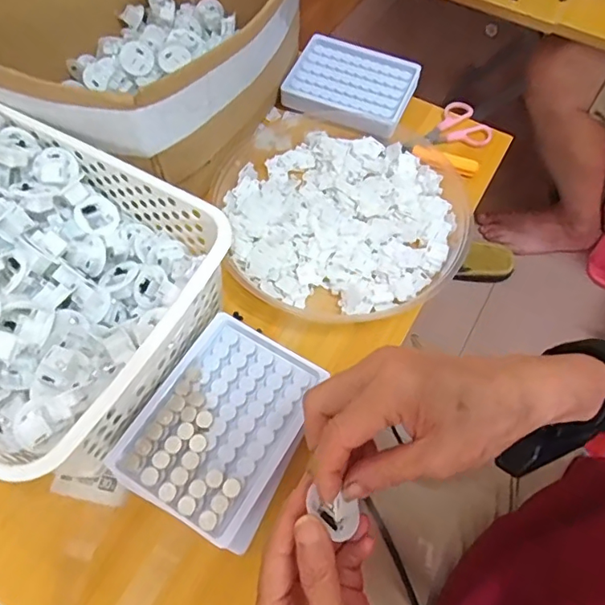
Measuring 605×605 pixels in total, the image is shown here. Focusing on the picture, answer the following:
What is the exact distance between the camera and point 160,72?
0.518m

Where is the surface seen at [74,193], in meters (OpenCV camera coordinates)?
(-0.178, -0.086, 0.400)

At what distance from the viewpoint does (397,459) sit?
25.6 cm

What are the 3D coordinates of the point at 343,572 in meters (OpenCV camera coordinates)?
(0.023, 0.153, 0.293)

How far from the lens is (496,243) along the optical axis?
3.445ft

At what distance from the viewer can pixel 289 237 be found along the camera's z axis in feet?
1.538

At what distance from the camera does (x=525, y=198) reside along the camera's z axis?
1.044 m

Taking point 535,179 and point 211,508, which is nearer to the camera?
point 211,508

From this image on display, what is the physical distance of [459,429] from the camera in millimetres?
245

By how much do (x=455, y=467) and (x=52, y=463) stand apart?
0.704 feet

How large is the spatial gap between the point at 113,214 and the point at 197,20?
28.6 cm

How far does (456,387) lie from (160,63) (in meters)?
0.446

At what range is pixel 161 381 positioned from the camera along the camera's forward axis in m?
0.370

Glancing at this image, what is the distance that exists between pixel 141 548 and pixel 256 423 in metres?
0.137

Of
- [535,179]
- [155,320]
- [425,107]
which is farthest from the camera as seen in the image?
[535,179]

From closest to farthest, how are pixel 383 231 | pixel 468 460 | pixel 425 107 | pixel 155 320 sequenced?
pixel 468 460, pixel 155 320, pixel 383 231, pixel 425 107

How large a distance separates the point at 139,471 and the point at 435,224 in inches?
12.89

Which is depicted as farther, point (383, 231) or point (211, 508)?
point (383, 231)

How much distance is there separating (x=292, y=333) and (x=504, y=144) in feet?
1.069

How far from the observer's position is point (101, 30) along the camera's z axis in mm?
574

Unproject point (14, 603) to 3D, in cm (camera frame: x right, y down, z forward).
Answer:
(-19.2, 20.0, 34.6)

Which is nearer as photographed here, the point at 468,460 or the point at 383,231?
the point at 468,460

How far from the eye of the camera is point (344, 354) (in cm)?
43.4
